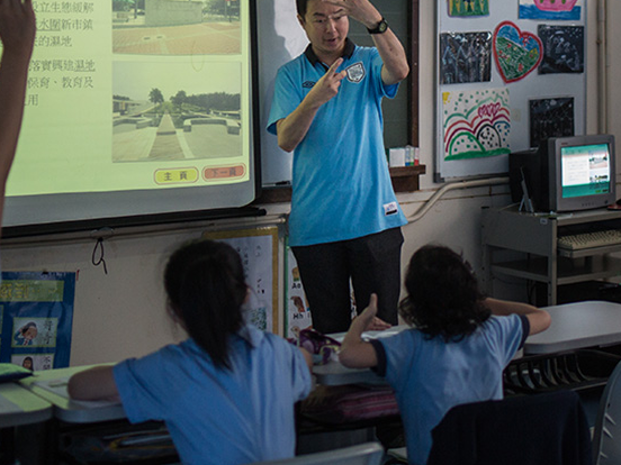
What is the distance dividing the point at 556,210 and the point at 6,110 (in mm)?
3846

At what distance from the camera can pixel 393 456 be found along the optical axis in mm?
3121

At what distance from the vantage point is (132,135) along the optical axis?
464 centimetres

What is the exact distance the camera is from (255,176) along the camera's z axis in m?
4.93

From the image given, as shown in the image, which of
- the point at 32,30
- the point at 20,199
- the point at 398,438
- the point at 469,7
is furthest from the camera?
the point at 469,7

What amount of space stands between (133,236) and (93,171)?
1.06 feet

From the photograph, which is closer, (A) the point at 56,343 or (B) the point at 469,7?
(A) the point at 56,343

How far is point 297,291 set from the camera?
516 centimetres

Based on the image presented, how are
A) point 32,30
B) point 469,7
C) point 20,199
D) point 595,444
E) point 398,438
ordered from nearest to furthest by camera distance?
point 32,30, point 595,444, point 398,438, point 20,199, point 469,7

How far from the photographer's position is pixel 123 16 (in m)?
4.56

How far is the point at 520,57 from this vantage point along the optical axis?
574 centimetres

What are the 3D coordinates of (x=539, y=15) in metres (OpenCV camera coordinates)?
(1.13, -1.08, 5.78)

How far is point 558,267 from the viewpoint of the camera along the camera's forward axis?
5627 mm

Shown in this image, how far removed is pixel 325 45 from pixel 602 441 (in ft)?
6.66

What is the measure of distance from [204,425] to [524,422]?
2.21ft

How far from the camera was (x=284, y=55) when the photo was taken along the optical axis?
4.94m

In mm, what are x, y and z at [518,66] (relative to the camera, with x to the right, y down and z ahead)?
(1017, -813, 5745)

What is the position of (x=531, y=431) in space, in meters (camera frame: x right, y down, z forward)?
(0.47, 0.42, 2.48)

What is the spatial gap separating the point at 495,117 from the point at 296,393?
3.49m

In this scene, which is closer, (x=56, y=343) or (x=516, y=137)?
(x=56, y=343)

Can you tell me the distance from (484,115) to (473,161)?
9.0 inches

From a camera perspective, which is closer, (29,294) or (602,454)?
(602,454)

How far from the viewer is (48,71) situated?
4456 millimetres
